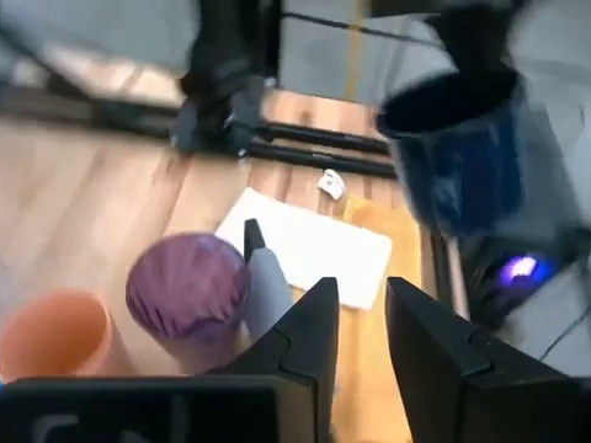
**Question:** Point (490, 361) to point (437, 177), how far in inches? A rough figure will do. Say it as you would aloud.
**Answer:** eight inches

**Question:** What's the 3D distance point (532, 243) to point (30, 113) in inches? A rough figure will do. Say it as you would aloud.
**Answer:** thirty-nine inches

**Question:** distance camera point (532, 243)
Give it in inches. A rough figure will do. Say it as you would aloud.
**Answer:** thirty-three inches

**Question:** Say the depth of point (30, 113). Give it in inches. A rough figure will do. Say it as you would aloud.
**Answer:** twenty-six inches

